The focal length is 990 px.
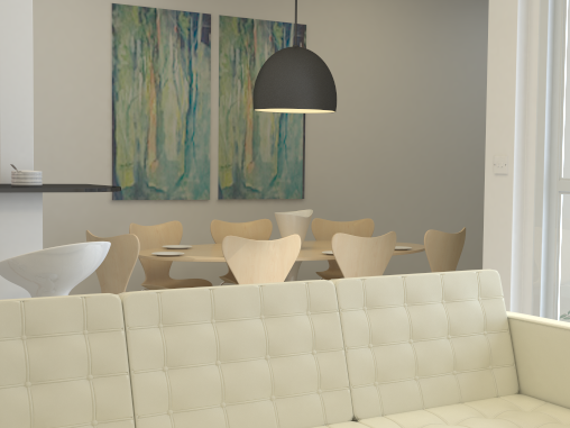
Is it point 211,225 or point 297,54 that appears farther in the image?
point 211,225

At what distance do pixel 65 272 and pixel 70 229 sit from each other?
384cm

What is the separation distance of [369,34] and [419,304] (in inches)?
223

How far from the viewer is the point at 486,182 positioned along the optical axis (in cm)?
599

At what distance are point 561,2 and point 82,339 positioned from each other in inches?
147

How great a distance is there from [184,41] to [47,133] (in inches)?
52.2

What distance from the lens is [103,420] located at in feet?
9.87

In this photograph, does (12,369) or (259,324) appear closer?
(12,369)

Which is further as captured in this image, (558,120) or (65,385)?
(558,120)

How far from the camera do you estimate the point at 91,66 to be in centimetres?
772

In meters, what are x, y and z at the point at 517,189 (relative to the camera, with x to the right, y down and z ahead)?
(1.38, -0.15, 5.80)

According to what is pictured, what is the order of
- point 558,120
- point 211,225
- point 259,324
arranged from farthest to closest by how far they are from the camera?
1. point 211,225
2. point 558,120
3. point 259,324

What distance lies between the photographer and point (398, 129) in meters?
9.20

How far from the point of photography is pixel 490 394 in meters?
3.73

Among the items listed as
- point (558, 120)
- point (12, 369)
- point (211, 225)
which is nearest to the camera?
point (12, 369)

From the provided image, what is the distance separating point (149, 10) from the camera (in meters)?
7.91

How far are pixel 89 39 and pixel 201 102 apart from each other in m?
1.01

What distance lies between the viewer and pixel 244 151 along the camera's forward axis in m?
8.37

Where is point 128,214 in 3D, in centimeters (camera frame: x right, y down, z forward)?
(-122, 0, 792)

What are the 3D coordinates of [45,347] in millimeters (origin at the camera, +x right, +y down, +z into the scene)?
(-695, 390, 2969)

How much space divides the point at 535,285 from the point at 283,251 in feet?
5.05

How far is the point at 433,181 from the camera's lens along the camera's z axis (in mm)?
9427

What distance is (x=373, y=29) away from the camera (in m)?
8.99
